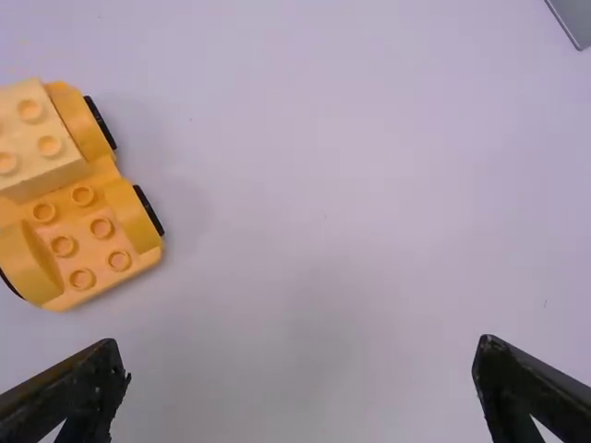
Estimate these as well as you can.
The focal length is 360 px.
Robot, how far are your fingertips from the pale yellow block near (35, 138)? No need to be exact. about 13 centimeters
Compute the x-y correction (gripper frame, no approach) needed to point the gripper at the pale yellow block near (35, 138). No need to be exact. 10 centimeters to the left, then 4 centimeters up
